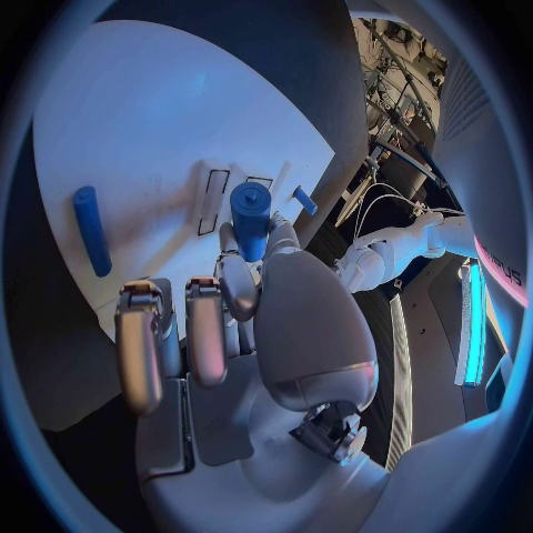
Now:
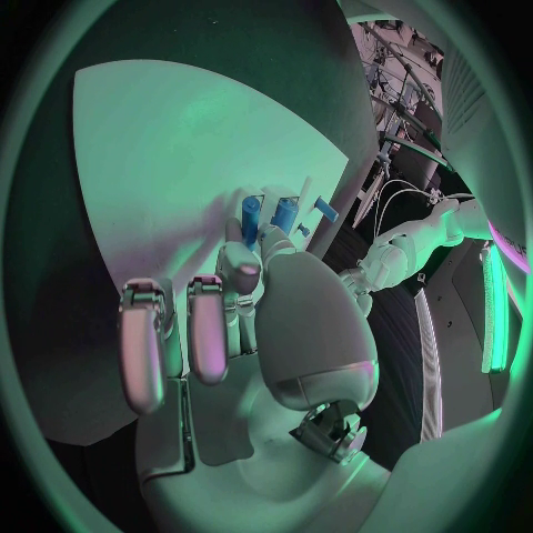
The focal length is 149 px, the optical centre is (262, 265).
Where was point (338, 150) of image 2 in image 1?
[323, 140]
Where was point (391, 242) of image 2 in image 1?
[370, 246]
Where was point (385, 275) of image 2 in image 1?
[360, 279]
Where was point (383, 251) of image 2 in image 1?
[361, 254]
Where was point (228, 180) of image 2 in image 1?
[187, 150]
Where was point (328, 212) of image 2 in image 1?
[308, 205]
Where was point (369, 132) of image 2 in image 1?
[359, 131]
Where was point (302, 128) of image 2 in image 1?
[283, 105]
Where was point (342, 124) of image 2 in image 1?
[331, 114]
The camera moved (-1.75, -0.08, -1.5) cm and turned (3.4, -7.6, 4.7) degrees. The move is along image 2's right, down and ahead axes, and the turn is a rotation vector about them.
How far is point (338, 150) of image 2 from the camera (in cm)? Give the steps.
Match in image 1: (323, 140)
Lens distortion: too large to triangulate
Depth by eye ~ 20.8 cm
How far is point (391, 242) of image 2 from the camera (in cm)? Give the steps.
Match in image 1: (370, 246)
Lens distortion: too large to triangulate
Depth by eye ~ 30.3 cm
